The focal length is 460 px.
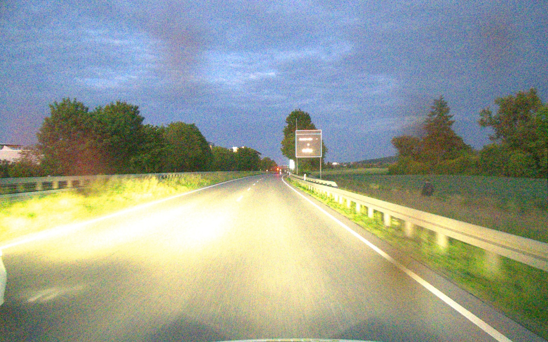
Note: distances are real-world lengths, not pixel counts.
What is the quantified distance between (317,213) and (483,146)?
67.1 m

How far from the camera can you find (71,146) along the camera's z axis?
2022 inches

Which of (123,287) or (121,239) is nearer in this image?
(123,287)

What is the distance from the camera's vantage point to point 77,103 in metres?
55.5

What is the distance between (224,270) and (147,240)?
3.52 m

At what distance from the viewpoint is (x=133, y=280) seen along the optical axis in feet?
20.8

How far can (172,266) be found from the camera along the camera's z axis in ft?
23.5

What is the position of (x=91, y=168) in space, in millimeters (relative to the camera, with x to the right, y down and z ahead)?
(-22237, 9, 54783)

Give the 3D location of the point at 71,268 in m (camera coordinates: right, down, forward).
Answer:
(-3.16, 1.46, 7.03)

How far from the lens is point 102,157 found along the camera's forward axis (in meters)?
53.6

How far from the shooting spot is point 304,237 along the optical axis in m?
10.3

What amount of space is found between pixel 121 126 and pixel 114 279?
5209cm

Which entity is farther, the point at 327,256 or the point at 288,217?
the point at 288,217

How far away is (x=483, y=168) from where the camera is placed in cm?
7551

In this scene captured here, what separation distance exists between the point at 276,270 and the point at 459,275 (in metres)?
2.71

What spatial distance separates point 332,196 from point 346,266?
1651cm

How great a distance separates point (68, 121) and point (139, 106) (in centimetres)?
1573

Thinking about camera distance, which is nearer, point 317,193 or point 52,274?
point 52,274

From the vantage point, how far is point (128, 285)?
6.03m

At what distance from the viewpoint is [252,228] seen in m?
12.0

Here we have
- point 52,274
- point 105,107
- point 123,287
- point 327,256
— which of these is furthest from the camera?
point 105,107

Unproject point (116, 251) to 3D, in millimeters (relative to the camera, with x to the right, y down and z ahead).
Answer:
(-2981, 1466, 8503)

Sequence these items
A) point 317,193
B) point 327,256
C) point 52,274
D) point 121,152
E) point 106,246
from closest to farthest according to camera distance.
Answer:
point 52,274, point 327,256, point 106,246, point 317,193, point 121,152
